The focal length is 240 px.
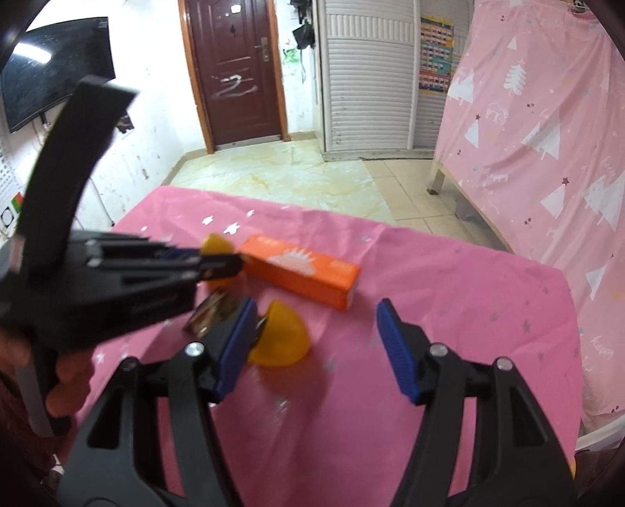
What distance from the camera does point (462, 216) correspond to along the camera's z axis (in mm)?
1326

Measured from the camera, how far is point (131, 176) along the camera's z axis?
134.6 centimetres

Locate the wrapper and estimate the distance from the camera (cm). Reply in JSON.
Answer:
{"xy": [211, 312], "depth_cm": 15.5}

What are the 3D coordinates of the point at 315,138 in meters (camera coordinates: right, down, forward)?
(-0.013, -1.100, 2.295)

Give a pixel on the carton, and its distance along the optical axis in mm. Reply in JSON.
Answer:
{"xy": [300, 268], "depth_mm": 165}

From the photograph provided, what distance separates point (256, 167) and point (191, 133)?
992 mm

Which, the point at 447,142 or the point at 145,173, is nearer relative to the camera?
the point at 447,142

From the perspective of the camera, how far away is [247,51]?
5.375 ft

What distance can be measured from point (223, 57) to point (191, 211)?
2351 millimetres

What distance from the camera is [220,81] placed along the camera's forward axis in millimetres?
1814

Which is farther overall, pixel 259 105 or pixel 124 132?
pixel 259 105

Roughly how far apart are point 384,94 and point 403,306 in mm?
1875

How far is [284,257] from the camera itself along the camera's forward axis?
0.568 ft

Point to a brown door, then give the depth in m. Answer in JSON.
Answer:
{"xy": [234, 74], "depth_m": 1.788}

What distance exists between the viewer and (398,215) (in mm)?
1391

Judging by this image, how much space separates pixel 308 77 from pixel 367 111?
2.415ft

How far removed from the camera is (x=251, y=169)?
1.912 meters

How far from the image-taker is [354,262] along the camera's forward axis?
0.645 ft

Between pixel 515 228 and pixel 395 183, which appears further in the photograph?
pixel 395 183

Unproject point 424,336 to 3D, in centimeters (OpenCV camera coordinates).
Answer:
(4.2, 3.6, 8.3)
